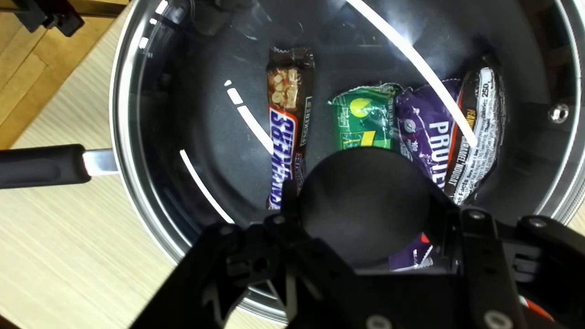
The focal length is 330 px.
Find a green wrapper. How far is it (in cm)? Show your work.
Pixel: (364, 119)
Edges: (333, 115), (394, 117)
Size in pixels = √((394 - 333)² + (117 - 115)²) = 61 px
Physical size ≈ 4.2 cm
Depth = focal length × physical size / size in pixels = 330 × 4.2 / 61 = 22.7 cm
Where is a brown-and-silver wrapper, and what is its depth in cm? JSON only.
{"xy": [480, 123], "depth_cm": 22.1}
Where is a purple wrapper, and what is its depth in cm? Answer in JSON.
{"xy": [425, 123], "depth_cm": 22.4}
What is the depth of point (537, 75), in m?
0.207
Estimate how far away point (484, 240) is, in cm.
9.8
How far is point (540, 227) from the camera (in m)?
0.114
